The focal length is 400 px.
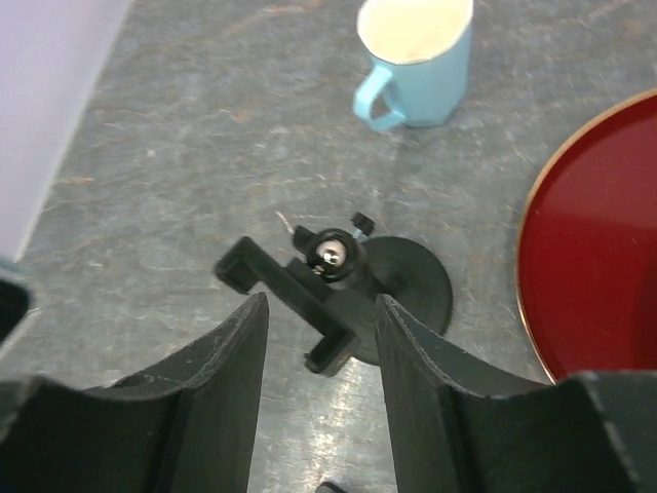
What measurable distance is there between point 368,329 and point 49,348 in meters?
0.380

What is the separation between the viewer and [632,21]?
1.156ft

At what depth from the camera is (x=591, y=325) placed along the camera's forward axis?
0.978ft

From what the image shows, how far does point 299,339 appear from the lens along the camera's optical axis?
1.216ft

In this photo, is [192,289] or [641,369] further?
[192,289]

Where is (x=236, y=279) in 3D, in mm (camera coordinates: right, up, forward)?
(-43, -16, 193)

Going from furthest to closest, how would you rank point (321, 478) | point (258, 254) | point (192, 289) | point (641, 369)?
point (192, 289), point (321, 478), point (641, 369), point (258, 254)

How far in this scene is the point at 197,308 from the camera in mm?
413

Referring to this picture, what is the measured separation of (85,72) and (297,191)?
45.4 cm

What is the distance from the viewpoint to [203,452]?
2.74 inches

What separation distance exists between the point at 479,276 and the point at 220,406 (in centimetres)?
29.7

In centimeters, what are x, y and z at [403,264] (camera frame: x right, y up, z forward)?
(6.7, -1.5, 35.0)

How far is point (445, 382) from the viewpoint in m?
0.071

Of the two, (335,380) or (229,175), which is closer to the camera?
(335,380)

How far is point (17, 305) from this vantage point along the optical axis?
0.142 m

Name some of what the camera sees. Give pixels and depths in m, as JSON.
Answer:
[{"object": "black round-base pole stand", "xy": [411, 277], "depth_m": 0.344}]

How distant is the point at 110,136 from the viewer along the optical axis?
0.525 meters

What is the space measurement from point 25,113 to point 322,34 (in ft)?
1.419
